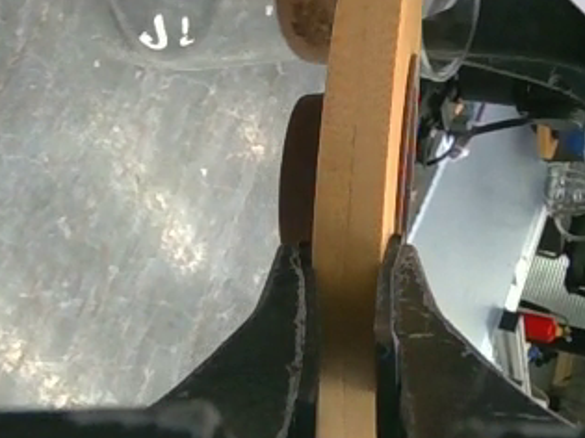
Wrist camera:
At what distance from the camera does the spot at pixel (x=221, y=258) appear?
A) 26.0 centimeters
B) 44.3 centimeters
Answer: B
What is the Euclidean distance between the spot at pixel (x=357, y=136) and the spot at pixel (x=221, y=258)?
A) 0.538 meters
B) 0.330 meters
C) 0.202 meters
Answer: B
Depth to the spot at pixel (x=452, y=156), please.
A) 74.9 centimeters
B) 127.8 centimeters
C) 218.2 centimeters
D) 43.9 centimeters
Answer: A
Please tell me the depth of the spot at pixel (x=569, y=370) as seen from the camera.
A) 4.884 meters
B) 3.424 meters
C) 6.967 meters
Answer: A
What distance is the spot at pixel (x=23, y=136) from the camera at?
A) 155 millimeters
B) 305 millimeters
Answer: B
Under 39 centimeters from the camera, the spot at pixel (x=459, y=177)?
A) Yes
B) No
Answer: B
